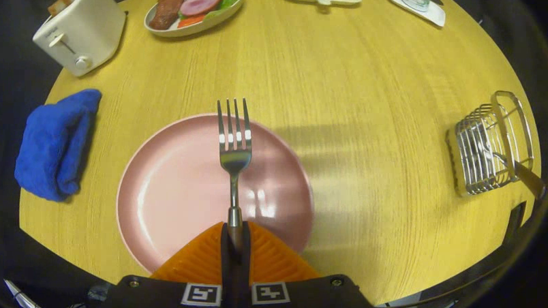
Is the camera more than 3 in away from the pink plate at pixel (x=177, y=184)? True or false?
true

Measure how far the blue cloth at pixel (x=56, y=143) and the pink plate at pixel (x=177, y=184) are from each other.
about 7.0 in

how far is it the white toaster at pixel (x=80, y=28) to the surface at (x=246, y=26)
about 10.7 in

How much distance separates the camera from the white toaster at pixel (x=80, y=28)?
about 7.5 in

How far away does the blue cloth at pixel (x=56, y=143) sit from the point where this was shot?
about 6.9 in

